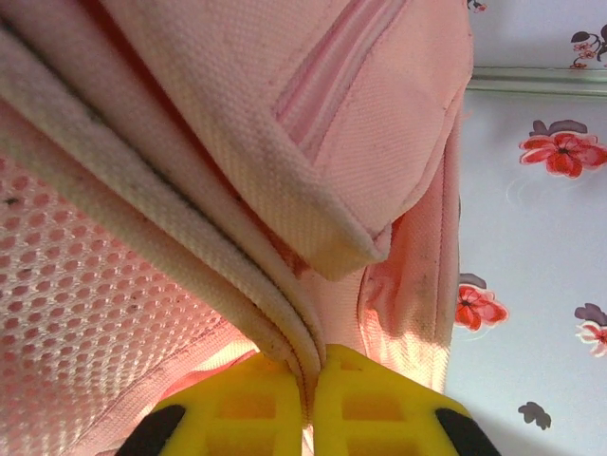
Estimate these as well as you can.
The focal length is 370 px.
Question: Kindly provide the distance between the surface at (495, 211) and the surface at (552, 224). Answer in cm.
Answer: 8.0

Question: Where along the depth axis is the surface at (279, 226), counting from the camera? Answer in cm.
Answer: 6.9

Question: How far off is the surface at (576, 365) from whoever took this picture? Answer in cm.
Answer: 52.7

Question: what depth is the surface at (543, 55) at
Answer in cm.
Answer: 53.0

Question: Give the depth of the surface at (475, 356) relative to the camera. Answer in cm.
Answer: 58.4

